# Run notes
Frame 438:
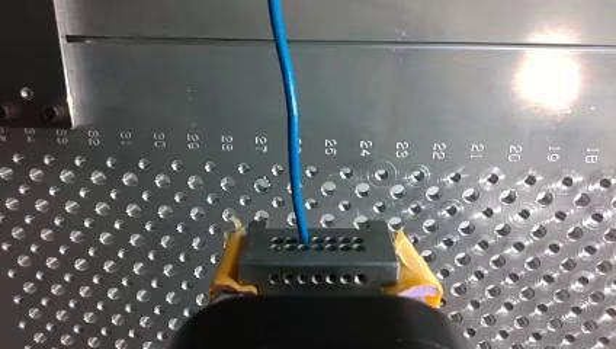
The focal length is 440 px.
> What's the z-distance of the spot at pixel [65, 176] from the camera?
around 27.2 centimetres
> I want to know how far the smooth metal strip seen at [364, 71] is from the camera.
around 23.4 centimetres
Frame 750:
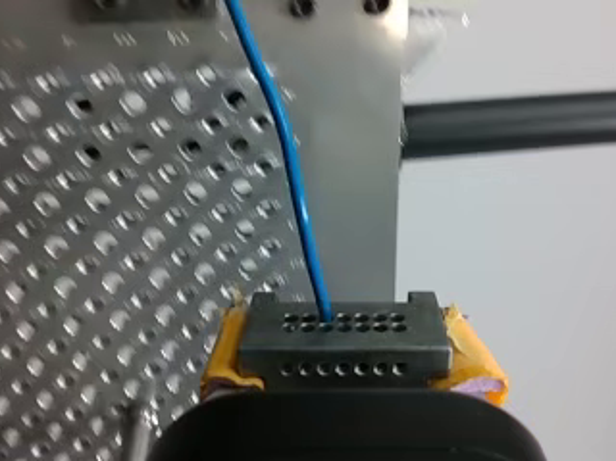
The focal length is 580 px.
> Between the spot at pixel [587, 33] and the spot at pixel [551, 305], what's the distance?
around 16.1 centimetres
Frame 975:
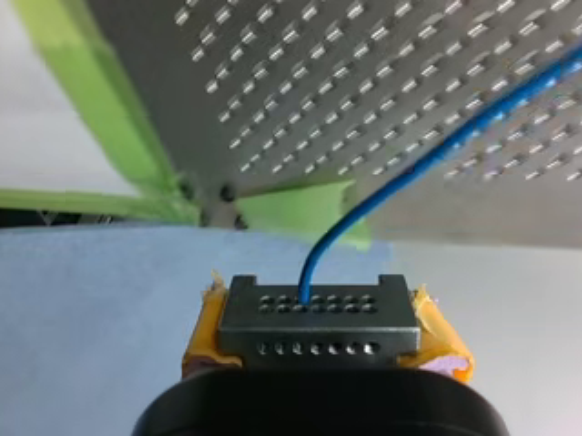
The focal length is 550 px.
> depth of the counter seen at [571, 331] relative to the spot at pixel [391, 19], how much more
around 36.8 centimetres
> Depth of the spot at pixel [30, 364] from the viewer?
around 53.9 centimetres
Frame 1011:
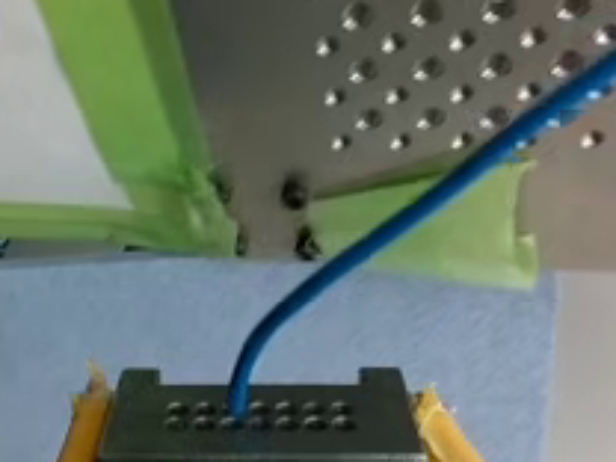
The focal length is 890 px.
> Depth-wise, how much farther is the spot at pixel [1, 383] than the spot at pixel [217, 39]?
around 13.6 centimetres
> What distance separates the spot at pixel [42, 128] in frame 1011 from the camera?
around 34.0 centimetres
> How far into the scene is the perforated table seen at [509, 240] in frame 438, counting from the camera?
around 25.5 centimetres
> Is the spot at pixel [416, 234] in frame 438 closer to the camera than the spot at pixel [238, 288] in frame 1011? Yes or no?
yes
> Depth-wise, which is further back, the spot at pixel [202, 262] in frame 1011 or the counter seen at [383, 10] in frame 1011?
the spot at pixel [202, 262] in frame 1011
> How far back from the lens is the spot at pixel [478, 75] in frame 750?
around 29.3 centimetres
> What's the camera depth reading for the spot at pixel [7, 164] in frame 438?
around 27.1 centimetres
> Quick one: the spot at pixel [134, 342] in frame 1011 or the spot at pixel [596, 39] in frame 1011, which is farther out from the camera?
the spot at pixel [134, 342] in frame 1011
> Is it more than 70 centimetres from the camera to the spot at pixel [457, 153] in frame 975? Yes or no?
no
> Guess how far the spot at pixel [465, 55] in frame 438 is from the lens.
around 22.6 centimetres
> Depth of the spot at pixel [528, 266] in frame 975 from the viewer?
around 56.4 centimetres
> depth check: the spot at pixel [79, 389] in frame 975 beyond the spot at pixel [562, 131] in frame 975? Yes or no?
yes
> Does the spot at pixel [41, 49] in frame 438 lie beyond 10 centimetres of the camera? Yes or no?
yes
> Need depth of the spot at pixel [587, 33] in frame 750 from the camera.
around 29.2 centimetres
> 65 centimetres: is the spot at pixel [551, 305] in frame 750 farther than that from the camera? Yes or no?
no
